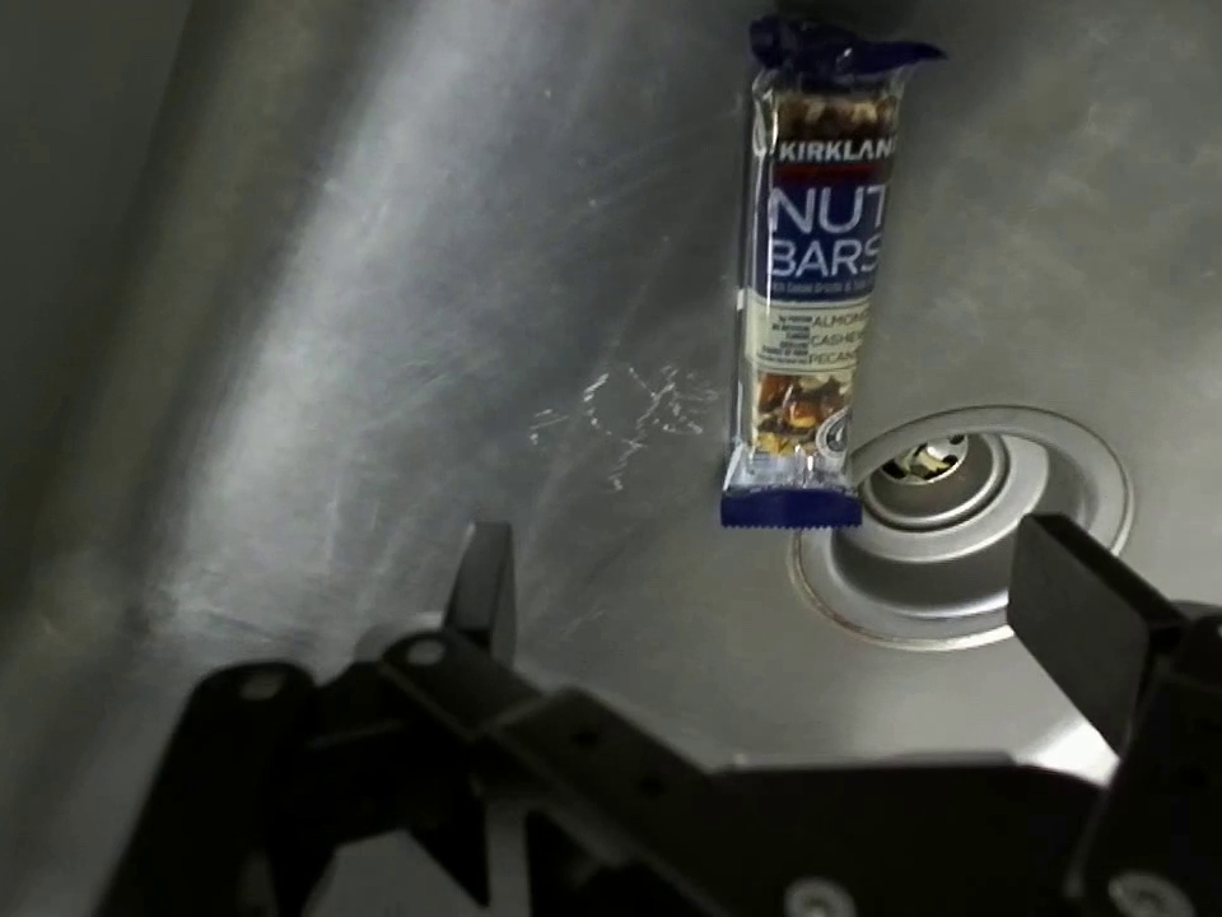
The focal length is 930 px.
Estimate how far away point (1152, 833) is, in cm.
7.5
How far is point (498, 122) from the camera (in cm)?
23.8
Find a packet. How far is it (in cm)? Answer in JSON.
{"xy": [830, 80], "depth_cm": 21.7}
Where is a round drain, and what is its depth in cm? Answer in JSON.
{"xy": [978, 466], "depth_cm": 33.4}
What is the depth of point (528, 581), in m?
0.34
